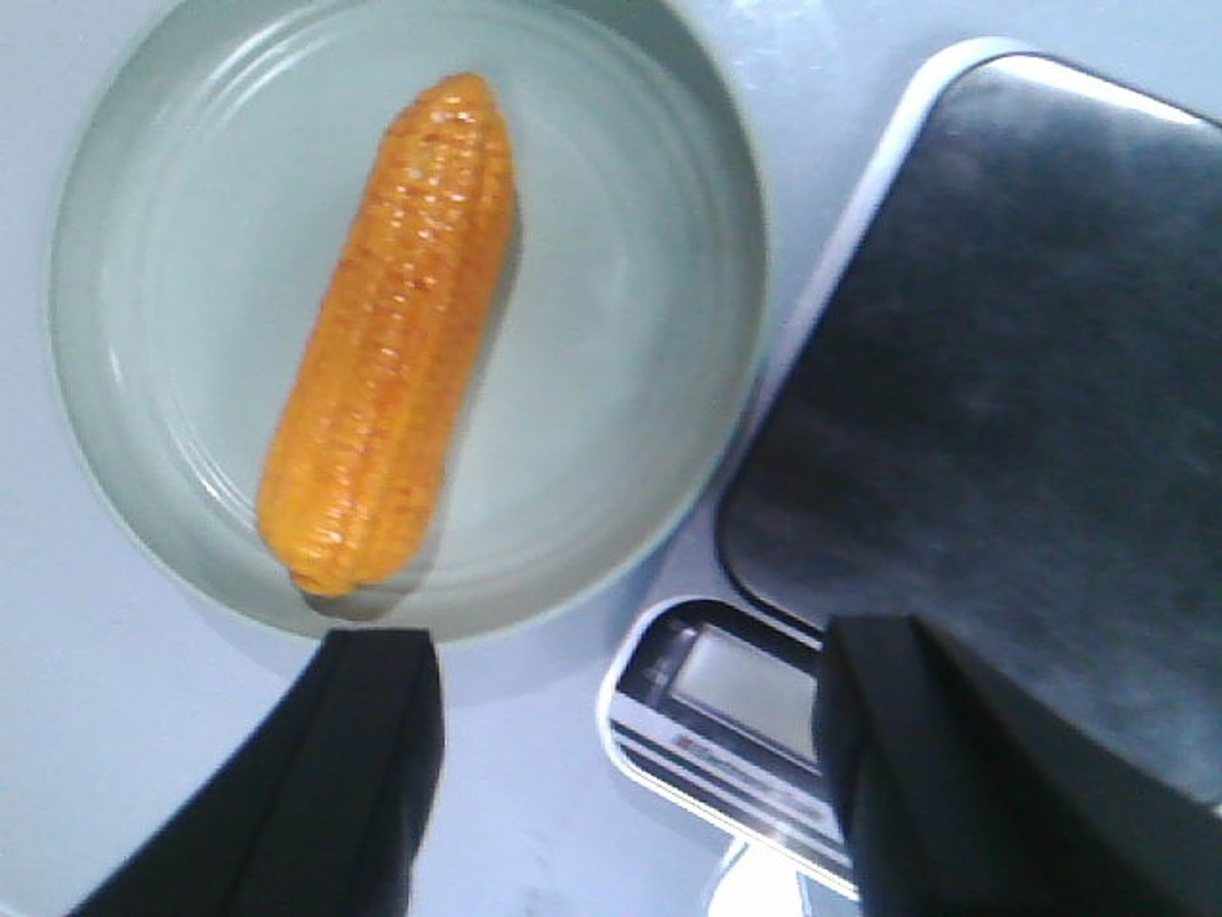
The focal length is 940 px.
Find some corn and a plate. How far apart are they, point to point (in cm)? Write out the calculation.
Corn: pixel (354, 469), depth: about 23.3 cm
Plate: pixel (214, 182), depth: about 27.3 cm
Gap across the image: about 9.6 cm
Depth gap = 27.3 - 23.3 = 4.0 cm
Total distance = sqrt(gap across the image^2 + depth gap^2) = sqrt(9.6^2 + 4.0^2) = 10.4 cm
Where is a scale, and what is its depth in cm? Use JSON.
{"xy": [978, 444], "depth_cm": 21.7}
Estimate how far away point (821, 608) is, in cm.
22.2
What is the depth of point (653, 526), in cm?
23.5
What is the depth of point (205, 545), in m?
0.263
